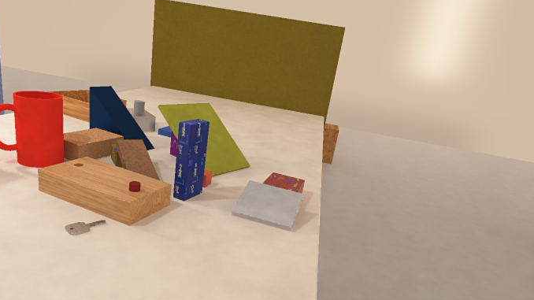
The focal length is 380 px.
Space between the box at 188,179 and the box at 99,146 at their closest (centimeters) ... 20.3
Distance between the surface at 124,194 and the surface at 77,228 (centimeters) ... 6.8
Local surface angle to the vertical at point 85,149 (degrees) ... 0
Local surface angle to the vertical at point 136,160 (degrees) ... 75
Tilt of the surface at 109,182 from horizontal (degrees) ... 0
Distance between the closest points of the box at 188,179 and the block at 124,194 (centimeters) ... 2.4
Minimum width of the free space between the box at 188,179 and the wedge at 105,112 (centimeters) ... 19.7
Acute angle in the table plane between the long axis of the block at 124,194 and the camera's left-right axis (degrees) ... 23
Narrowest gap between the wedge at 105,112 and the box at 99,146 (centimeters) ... 1.3
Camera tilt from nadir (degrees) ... 75
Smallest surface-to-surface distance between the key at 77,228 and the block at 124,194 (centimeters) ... 1.1
